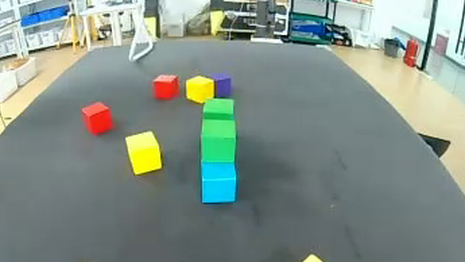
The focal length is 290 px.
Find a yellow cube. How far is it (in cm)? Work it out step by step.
Position in the image: (143, 147)
Edge pixels: (140, 134), (148, 170)
Apparent size = √((148 − 140)² + (170 − 134)²) = 37 px
Real size ≈ 3.8 cm
Distance from the camera = focal length × real size / apparent size = 290 × 3.8 / 37 = 29.8 cm
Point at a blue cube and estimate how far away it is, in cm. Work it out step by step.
Position in the image: (217, 174)
Edge pixels: (218, 163), (220, 201)
Apparent size = √((220 − 218)² + (201 − 163)²) = 38 px
Real size ≈ 3.4 cm
Distance from the camera = focal length × real size / apparent size = 290 × 3.4 / 38 = 25.9 cm
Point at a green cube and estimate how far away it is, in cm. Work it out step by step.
Position in the image: (217, 133)
Edge pixels: (218, 120), (218, 162)
Apparent size = 162 − 120 = 42 px
Real size ≈ 3.8 cm
Distance from the camera = focal length × real size / apparent size = 290 × 3.8 / 42 = 26.2 cm
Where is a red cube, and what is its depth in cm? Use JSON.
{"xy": [97, 114], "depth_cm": 34.8}
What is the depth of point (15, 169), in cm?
30.6
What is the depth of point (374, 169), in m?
0.297
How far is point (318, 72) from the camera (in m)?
0.544
